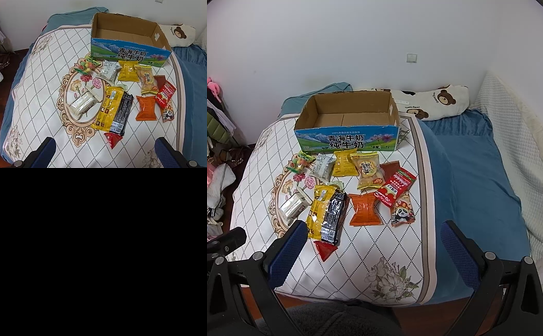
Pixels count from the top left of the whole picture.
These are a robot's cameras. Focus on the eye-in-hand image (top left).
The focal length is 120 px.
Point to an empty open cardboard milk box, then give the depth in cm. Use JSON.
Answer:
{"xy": [129, 36], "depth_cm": 55.0}

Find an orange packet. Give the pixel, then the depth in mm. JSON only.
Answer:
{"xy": [146, 107], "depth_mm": 395}

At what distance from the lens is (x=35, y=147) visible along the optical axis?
1.040 feet

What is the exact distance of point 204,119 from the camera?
680mm

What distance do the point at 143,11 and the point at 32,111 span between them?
1271mm

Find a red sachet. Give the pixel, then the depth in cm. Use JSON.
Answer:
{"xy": [165, 92], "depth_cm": 42.7}

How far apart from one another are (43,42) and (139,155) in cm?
67.1

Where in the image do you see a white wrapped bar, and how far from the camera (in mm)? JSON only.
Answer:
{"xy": [82, 102], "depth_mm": 393}

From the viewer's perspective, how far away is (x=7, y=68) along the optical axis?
1.458m

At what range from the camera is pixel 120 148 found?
332mm

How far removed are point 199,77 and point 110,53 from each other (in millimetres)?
956

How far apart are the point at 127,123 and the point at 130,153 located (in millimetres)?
101

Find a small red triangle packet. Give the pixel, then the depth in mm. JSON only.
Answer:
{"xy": [113, 139], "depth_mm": 340}

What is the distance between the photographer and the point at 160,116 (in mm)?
392

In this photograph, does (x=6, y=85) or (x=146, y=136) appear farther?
(x=6, y=85)

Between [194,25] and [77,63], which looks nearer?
[77,63]

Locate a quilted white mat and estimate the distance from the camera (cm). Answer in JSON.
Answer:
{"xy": [41, 79], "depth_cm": 44.3}

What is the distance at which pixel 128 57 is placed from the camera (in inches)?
17.76

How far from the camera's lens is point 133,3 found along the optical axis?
0.982 metres

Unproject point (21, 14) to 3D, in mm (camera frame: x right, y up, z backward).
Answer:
(-964, 885, -1016)

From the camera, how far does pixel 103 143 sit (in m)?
0.334

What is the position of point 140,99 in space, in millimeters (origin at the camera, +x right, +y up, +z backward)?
(130, -51, -410)

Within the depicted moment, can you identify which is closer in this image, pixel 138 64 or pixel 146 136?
pixel 146 136
